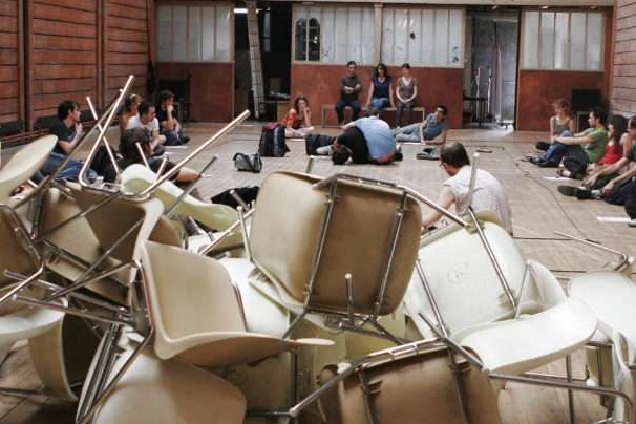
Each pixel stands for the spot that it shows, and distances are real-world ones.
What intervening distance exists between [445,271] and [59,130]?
624 centimetres

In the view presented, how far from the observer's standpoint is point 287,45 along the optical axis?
21162mm

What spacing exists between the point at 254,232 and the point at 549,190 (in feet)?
22.9

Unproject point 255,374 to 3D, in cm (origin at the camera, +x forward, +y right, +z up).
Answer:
(316, -21, -55)

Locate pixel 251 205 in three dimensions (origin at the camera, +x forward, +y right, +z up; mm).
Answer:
(4466, -321, 33)

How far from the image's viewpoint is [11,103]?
41.5ft

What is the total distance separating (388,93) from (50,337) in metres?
14.2

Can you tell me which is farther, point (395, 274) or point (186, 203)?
point (186, 203)

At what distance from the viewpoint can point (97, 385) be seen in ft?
9.58

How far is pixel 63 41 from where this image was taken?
1431 centimetres

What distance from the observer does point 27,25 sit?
1291cm

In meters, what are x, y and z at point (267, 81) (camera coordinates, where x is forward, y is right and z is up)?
(21.08, -1.16, 2.98)

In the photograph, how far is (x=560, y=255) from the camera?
258 inches

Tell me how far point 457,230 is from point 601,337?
32.9 inches

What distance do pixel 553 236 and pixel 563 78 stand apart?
1143 centimetres

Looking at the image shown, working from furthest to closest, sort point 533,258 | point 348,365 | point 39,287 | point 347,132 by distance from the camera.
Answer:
point 347,132, point 533,258, point 39,287, point 348,365

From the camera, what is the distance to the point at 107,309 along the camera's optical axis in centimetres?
314

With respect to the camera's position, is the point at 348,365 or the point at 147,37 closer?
the point at 348,365

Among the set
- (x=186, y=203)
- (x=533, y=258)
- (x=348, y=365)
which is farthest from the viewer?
(x=533, y=258)

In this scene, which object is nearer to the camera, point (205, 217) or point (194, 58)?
point (205, 217)

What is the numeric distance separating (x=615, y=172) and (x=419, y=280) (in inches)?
247

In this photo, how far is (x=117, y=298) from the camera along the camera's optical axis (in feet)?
10.7

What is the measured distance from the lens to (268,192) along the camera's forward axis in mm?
3308
